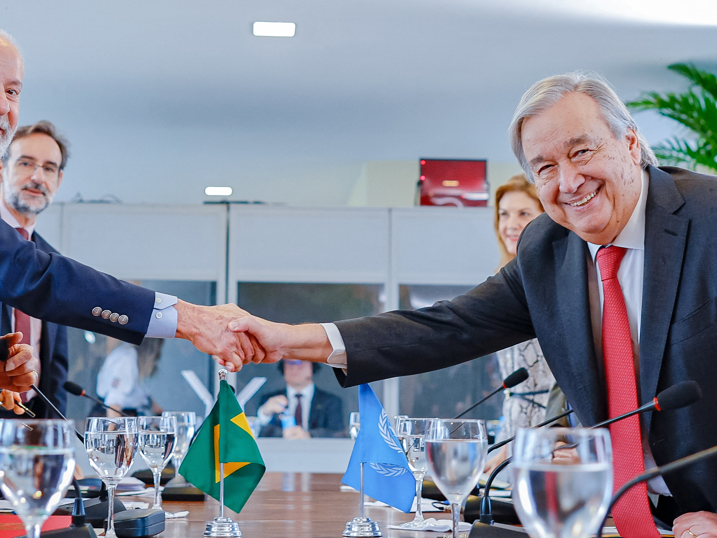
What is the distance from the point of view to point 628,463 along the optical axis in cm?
144

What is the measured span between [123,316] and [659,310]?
102 centimetres

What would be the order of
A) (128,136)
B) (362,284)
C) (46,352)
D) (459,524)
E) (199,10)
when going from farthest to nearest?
(128,136) → (362,284) → (199,10) → (46,352) → (459,524)

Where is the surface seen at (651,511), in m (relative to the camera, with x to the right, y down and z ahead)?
(0.50, 0.42, 1.43)

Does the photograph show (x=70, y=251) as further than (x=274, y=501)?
Yes

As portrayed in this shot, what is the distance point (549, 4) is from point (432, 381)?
2196mm

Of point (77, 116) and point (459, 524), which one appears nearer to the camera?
point (459, 524)

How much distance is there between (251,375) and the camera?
15.9 ft

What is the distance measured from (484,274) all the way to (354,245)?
0.82m

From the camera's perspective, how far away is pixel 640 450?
4.71 ft

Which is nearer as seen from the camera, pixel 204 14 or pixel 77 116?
pixel 204 14

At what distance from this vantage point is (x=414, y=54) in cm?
472

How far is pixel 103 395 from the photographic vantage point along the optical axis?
184 inches

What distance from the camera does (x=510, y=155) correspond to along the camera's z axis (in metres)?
6.88

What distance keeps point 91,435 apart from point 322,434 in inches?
147

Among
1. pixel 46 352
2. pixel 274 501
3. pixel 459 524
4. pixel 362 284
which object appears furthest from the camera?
pixel 362 284

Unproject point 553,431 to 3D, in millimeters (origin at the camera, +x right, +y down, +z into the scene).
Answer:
(171, 143, 727)

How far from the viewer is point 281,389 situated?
4.85m

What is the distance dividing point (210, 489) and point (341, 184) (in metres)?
6.34

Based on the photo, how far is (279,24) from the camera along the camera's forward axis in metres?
4.30

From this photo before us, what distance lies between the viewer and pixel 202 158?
6.75 meters

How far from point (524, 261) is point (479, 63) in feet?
11.1

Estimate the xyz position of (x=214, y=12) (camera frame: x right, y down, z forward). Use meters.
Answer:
(-0.73, -1.30, 4.15)
